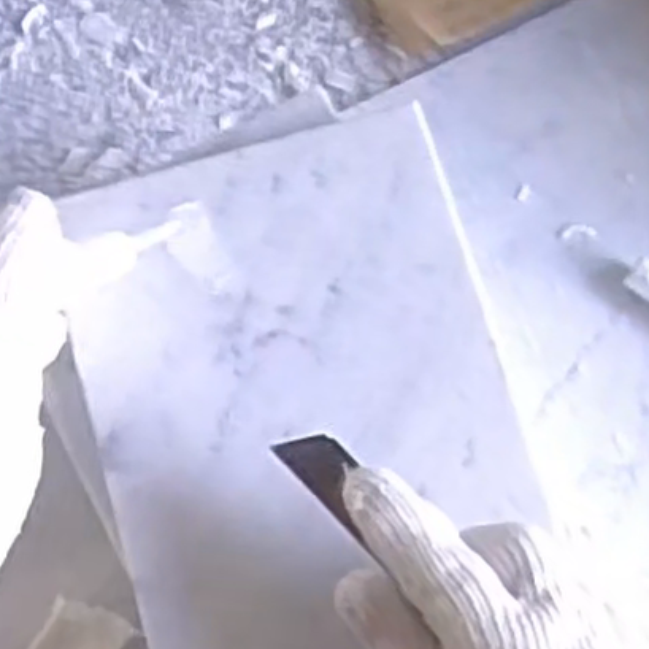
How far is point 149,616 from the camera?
38.4 centimetres

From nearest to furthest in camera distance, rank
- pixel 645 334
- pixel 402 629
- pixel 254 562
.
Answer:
pixel 402 629 < pixel 254 562 < pixel 645 334

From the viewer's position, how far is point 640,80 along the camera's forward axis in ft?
1.72

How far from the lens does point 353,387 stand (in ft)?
1.33

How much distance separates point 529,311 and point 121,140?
0.20 metres

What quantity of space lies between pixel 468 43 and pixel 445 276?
0.16 metres

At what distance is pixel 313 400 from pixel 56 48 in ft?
0.79

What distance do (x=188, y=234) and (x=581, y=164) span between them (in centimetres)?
20.1

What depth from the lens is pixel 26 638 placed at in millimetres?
444

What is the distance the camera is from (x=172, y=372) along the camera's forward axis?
401 mm

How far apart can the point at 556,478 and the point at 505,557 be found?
0.14 m

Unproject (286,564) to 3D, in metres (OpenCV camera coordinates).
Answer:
(-0.014, 0.085, 0.389)

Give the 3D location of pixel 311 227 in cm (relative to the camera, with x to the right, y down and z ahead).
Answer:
(-0.5, -3.6, 41.6)

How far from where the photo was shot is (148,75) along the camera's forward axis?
0.53 m

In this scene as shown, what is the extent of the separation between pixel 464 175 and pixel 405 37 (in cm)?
7.5

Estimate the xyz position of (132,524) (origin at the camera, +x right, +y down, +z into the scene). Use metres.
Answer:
(-0.069, 0.071, 0.389)

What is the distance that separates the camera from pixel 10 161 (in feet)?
1.68

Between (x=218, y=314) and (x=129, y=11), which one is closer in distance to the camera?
(x=218, y=314)

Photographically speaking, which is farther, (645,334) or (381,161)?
(645,334)

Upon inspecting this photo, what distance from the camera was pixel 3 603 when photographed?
0.45m

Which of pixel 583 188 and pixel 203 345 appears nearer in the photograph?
pixel 203 345

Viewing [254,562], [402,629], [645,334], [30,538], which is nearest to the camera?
[402,629]

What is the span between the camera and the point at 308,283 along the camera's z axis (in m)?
0.41
